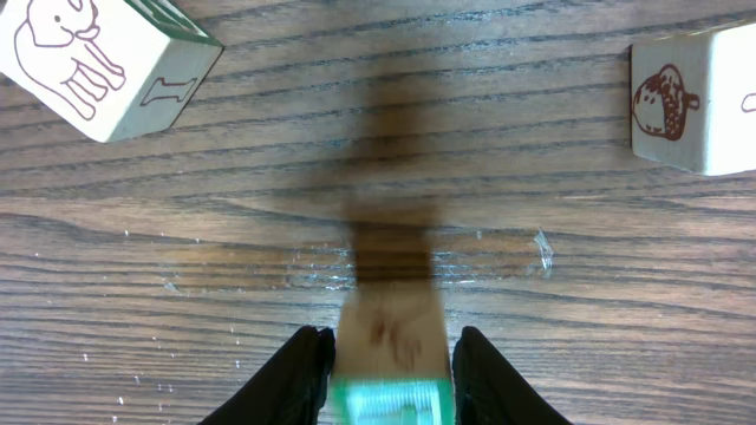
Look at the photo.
If the gripper moved sideways into the elephant drawing at pixel (90, 59), which side of the gripper, left or right, would trail behind the contact, as the camera sees it?
Answer:
Right
If the elephant drawing at pixel (90, 59) were dragged vertically to the bottom of the photo, would the bottom-left quarter contain it?
Answer:
Yes
If the brown fruit-like drawing at pixel (692, 100) were slid left in the camera's view with the gripper held still, would the two get closer?
Answer:
Yes
